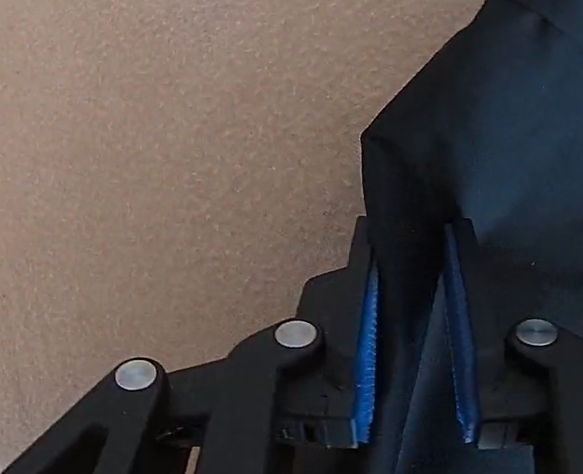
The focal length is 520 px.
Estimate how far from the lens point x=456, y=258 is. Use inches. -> The depth is 3.8in.
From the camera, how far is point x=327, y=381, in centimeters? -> Looks like 7.6cm.
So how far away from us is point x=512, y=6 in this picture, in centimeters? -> Around 11.1cm.
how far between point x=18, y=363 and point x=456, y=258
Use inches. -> About 5.9in, straight-line.
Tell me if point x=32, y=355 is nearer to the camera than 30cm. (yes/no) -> Yes.
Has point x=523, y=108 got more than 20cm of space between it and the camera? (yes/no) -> No.
